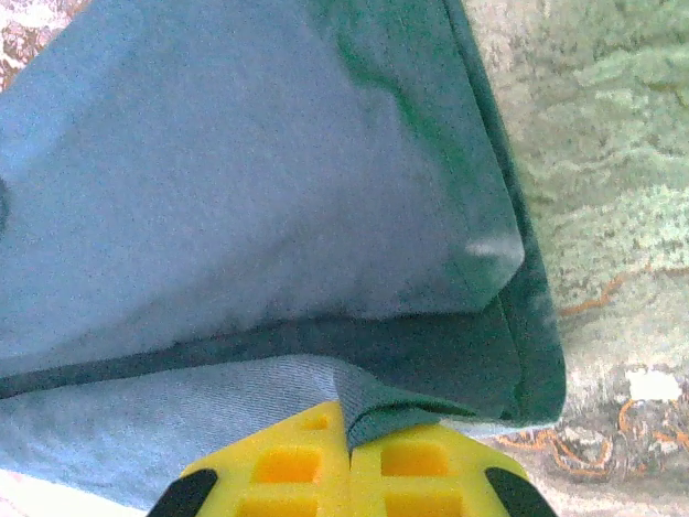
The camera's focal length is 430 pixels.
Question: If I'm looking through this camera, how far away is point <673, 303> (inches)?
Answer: ~4.6 in

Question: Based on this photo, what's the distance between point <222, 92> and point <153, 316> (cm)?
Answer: ~11.1 cm

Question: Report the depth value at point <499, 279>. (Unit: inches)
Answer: ~5.0 in

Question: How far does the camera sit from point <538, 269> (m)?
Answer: ~0.126 m

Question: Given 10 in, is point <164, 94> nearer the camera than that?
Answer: yes

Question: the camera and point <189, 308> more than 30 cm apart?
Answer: no

